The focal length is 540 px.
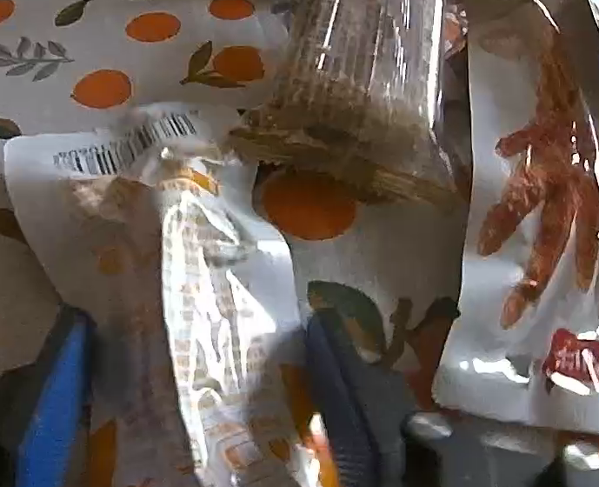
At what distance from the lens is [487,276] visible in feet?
0.410

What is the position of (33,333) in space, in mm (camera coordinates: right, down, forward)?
(-64, 24, 119)

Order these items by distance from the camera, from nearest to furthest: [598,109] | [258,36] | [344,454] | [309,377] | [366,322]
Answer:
[344,454] < [309,377] < [366,322] < [598,109] < [258,36]

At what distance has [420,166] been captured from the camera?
0.139 m

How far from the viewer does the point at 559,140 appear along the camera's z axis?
0.149m

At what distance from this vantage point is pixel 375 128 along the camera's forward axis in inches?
5.38

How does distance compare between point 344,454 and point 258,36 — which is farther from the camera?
point 258,36

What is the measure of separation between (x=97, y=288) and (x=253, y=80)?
0.097m

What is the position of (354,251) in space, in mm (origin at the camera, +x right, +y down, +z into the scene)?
(15, 2, 147)

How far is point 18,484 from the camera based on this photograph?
0.206 feet

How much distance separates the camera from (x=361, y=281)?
0.142m

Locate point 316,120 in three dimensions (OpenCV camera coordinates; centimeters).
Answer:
(0.5, -3.2, 13.8)

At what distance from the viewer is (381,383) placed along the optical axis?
92 millimetres

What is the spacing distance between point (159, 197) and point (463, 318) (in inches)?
2.89

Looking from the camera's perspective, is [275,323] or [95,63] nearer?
[275,323]

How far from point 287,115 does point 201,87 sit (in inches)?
1.93

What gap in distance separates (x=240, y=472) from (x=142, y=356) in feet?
0.097

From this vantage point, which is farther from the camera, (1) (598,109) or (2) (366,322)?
(1) (598,109)

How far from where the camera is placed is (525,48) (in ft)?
0.540

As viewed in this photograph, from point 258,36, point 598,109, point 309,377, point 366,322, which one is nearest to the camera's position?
point 309,377

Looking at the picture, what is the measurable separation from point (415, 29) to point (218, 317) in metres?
0.107

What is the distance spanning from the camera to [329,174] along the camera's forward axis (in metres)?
0.148

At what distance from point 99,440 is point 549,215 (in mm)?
124
